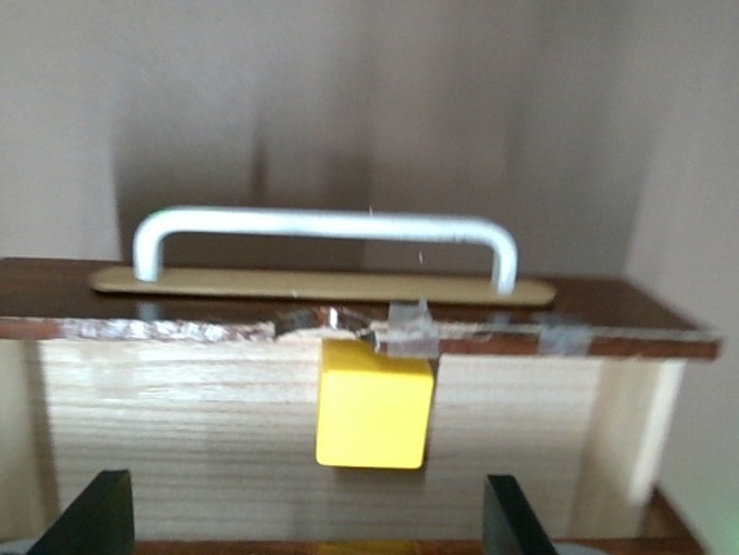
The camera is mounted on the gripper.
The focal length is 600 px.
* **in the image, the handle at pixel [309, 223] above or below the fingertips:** above
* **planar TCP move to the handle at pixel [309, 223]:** left: 0.7 cm, then up: 6.9 cm
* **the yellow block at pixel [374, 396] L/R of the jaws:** right
